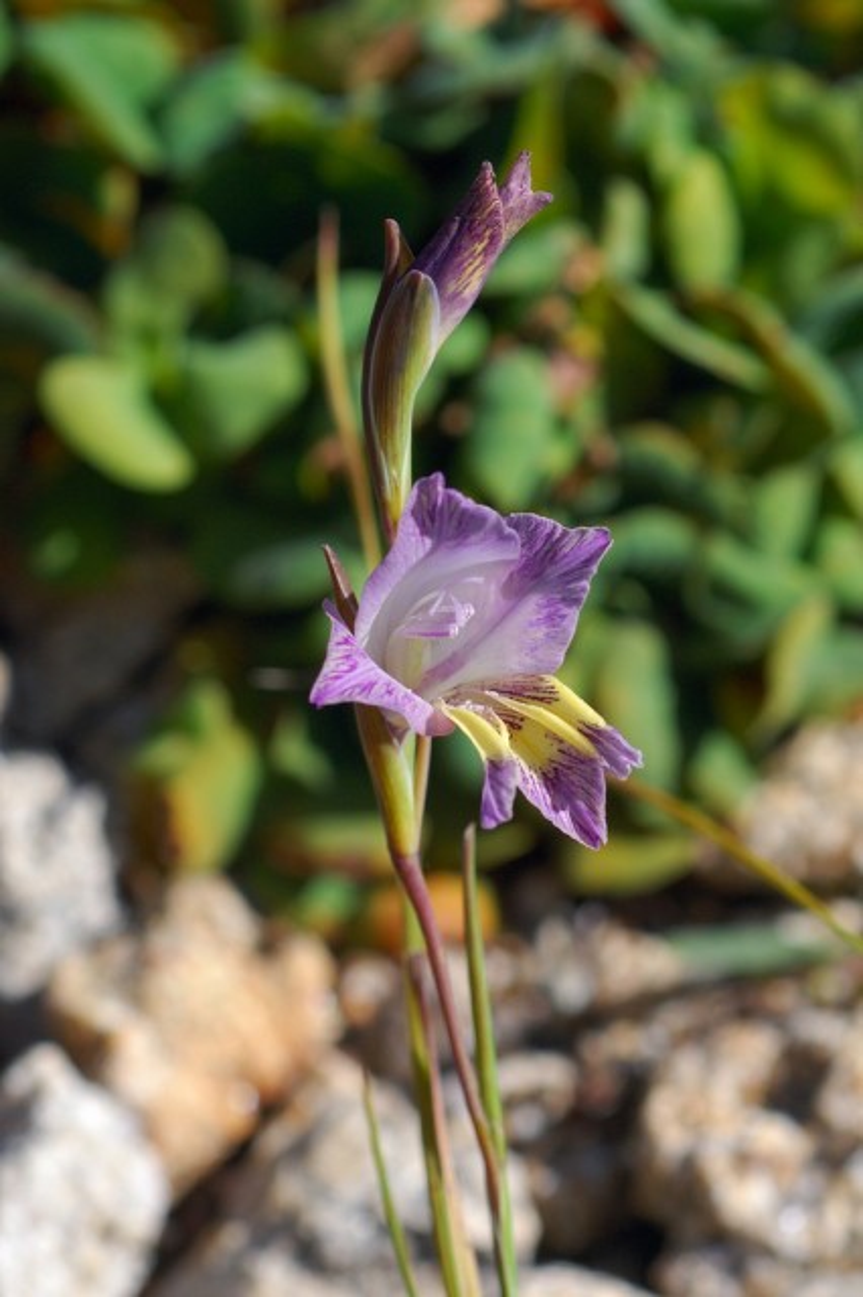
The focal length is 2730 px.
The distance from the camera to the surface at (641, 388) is 664 millimeters.
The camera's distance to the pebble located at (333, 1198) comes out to 565 millimeters.
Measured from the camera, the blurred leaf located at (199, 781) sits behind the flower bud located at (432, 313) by 288 millimeters.
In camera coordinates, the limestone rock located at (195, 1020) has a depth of 633 millimeters.
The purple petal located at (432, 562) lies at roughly 363 millimeters from the camera.
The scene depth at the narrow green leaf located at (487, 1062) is 398 millimeters.
